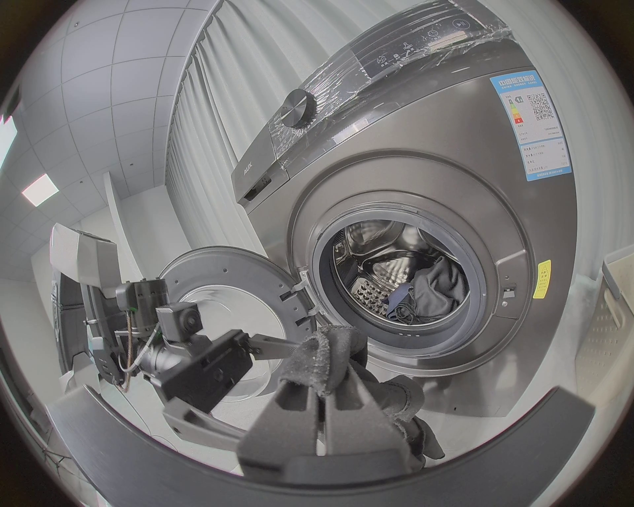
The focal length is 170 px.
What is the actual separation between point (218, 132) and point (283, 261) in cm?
145.3

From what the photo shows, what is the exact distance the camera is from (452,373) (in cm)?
24.4

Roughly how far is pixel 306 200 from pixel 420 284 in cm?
33.3

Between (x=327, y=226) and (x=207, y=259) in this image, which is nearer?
(x=327, y=226)

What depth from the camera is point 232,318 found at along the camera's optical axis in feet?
1.197

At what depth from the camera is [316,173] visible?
0.251 m

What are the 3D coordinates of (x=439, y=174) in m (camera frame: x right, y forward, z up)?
(0.138, 0.159, 0.089)

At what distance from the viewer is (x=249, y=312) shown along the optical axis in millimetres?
373

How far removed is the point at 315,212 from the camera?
306mm

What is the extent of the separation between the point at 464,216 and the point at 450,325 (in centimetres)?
23.6

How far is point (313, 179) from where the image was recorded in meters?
0.261

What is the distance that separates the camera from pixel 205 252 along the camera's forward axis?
0.344 metres

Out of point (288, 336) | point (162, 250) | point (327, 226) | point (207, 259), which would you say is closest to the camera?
point (327, 226)

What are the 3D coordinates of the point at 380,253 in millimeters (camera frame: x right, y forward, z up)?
(223, 588, -3)

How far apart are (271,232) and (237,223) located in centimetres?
129.5

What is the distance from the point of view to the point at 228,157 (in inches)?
46.41

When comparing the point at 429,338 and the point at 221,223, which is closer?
the point at 429,338

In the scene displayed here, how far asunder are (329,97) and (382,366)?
544mm

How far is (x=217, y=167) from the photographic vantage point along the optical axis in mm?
1347

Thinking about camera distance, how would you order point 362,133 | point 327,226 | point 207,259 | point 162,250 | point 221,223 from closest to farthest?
point 362,133
point 327,226
point 207,259
point 221,223
point 162,250

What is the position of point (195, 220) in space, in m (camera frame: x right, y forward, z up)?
(-2.003, 2.442, 0.525)

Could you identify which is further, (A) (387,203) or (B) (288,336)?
(B) (288,336)

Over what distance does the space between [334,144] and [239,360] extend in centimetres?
28.1
